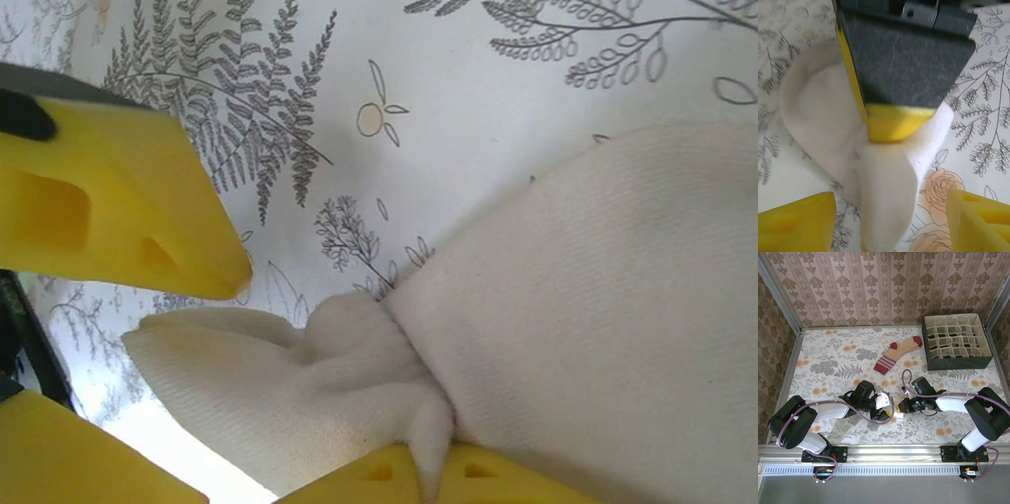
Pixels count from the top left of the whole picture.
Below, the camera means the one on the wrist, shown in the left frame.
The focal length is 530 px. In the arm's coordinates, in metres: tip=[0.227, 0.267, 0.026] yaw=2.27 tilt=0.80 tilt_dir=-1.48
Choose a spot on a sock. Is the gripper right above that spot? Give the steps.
Sock: pixel (636, 299)
Where the gripper would land: (484, 444)
Error right in the picture ≈ 0.034 m
Error up in the picture ≈ 0.031 m
Picture right, in the arm's axes = (cos(yaw), sin(yaw)) = (cos(2.27), sin(2.27)) = (-0.644, 0.765)
Picture up, in the arm's axes = (-sin(yaw), cos(yaw)) = (-0.765, -0.644)
Move = error right × picture right + error up × picture up = 0.034 × (-0.644, 0.765) + 0.031 × (-0.765, -0.644) = (-0.046, 0.006) m
Goal = tip + move = (0.227, 0.267) + (-0.046, 0.006) = (0.181, 0.273) m
Length of the move = √((-0.046)² + 0.006²) = 0.046 m
Lined up (within 0.02 m)? 0.046 ≥ 0.02, so no
